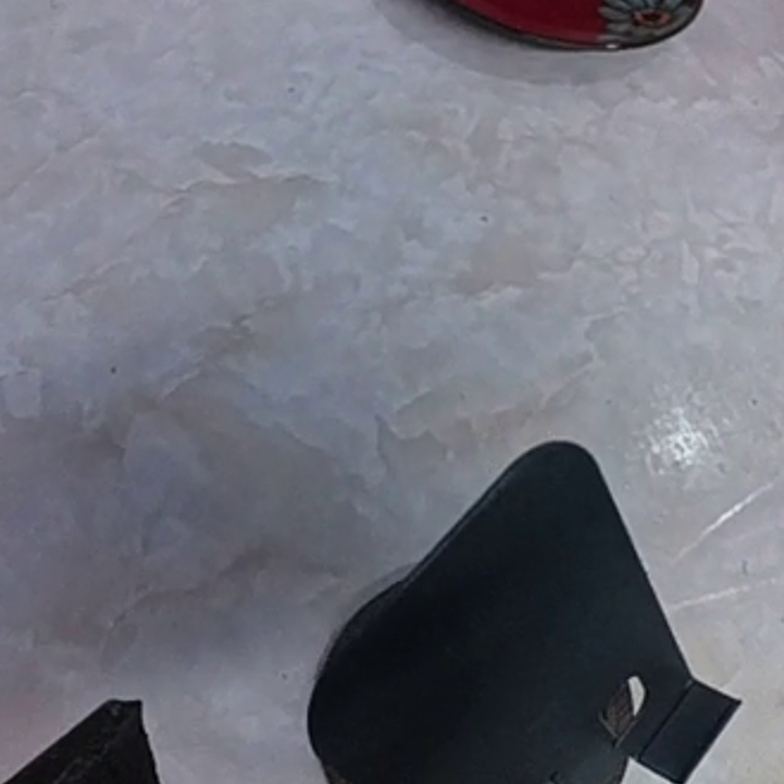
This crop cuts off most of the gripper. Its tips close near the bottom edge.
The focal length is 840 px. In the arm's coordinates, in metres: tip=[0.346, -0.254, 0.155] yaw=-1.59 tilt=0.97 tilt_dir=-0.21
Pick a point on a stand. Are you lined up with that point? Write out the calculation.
Stand: pixel (499, 680)
Where the gripper would land if it went straight down: (449, 750)
Gap right in the picture ~ 0.009 m
Gap up in the picture ~ 0.012 m
Picture right, in the arm's axes = (cos(yaw), sin(yaw)) = (cos(-1.59), sin(-1.59)) = (-0.019, -1.000)
Picture up, in the arm's axes = (-sin(yaw), cos(yaw)) = (1.000, -0.019)
Move = gap right * picture right + gap up * picture up = 0.009 * (-0.019, -1.000) + 0.012 * (1.000, -0.019) = (0.012, -0.009) m
New position = tip + move = (0.346, -0.254) + (0.012, -0.009) = (0.358, -0.263) m
Distance to move = sqrt(0.012**2 + (-0.009)**2) = 0.015 m
Lined up (within 0.02 m)? 0.015 < 0.02, so yes
